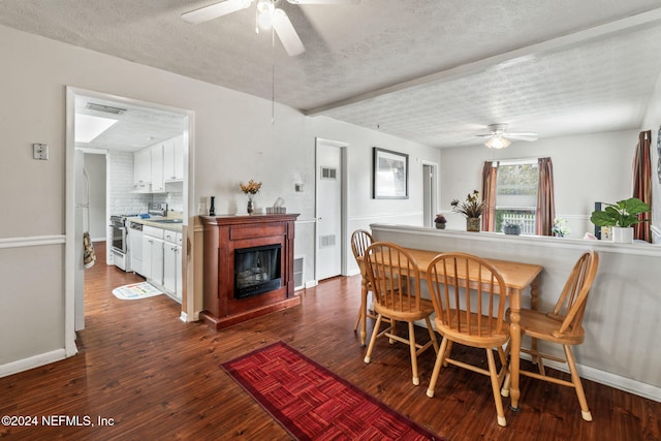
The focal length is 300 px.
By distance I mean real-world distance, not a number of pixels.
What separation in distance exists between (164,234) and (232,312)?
154 cm

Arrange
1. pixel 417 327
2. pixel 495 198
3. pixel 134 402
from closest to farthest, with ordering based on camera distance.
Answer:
pixel 134 402
pixel 417 327
pixel 495 198

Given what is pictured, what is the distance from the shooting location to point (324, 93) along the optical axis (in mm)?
3582

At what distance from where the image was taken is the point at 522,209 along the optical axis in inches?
253

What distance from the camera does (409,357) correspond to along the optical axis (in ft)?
8.25

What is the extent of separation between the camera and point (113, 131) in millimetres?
4742

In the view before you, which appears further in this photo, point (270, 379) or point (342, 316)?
point (342, 316)

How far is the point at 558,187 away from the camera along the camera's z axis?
5.96 meters

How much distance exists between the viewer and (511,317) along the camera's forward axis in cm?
189

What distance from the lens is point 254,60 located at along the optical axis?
2727mm

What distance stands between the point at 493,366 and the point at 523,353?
2.96 ft

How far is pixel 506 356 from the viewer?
2.37m

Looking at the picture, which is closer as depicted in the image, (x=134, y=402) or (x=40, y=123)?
(x=134, y=402)

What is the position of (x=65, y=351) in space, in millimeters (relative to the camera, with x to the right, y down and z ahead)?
(-2165, 1072, 2467)

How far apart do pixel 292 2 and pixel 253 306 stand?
2.87 meters

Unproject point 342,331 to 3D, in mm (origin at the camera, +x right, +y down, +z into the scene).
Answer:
(118, 1100, 3006)

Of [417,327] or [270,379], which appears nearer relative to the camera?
[270,379]

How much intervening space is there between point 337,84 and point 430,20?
1362 mm

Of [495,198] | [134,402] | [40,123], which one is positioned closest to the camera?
[134,402]

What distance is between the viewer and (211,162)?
3.34 m

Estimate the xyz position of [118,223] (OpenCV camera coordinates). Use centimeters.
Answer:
(-385, 6, 547)

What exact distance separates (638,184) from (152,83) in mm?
5850

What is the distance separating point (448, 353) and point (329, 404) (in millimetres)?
1036
